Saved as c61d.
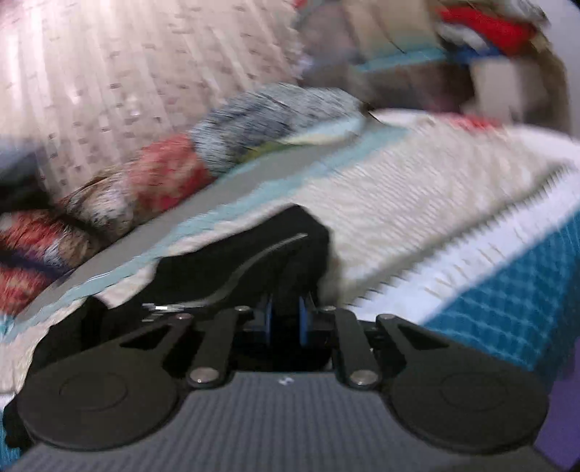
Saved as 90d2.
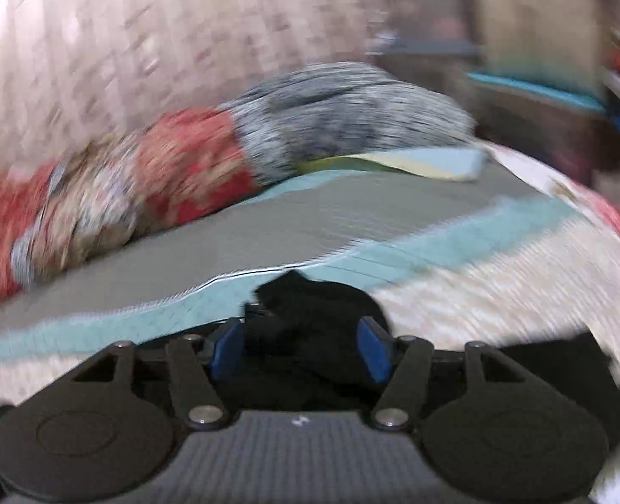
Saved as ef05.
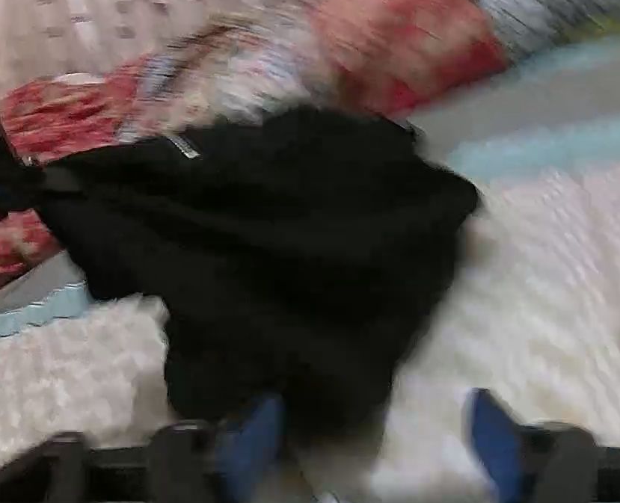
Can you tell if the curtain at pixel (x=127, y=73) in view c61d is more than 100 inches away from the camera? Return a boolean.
false
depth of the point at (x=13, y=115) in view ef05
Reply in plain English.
Around 46.0 inches.
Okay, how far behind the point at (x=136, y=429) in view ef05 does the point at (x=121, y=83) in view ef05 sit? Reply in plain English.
Approximately 31.6 inches.
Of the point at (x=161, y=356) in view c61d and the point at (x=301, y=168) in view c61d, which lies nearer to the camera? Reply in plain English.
The point at (x=161, y=356) in view c61d sits closer.
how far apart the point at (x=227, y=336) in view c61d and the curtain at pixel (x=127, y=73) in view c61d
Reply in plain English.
Roughly 60.0 inches in a straight line.
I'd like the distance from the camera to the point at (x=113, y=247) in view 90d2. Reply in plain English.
That's 21.5 inches.
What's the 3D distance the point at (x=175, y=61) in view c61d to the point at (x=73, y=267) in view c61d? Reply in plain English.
I get 43.0 inches.
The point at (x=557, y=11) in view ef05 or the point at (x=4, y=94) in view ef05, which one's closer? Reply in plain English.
The point at (x=557, y=11) in view ef05 is closer.
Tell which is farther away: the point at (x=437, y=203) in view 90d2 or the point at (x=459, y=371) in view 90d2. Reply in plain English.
The farther one is the point at (x=437, y=203) in view 90d2.
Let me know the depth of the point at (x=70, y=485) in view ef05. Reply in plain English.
2.9 inches, roughly.
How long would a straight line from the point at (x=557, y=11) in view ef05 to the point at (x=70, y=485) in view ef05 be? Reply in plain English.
I get 29.0 inches.
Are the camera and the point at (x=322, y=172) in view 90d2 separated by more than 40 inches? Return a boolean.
false
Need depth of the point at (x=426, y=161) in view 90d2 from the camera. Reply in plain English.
The point at (x=426, y=161) in view 90d2 sits about 19.2 inches away.
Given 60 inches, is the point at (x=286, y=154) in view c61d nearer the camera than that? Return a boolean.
true
